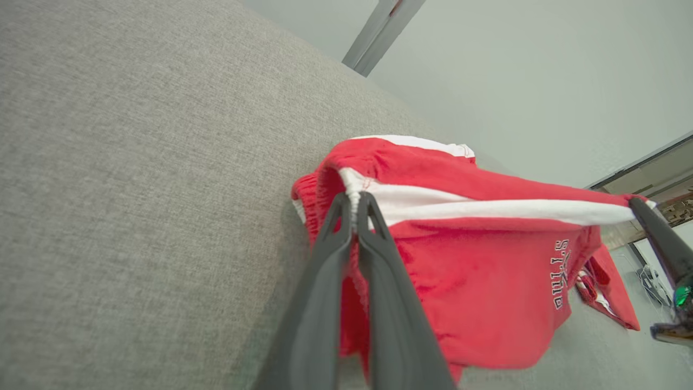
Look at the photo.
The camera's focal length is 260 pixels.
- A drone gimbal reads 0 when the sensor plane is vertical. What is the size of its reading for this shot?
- 44°
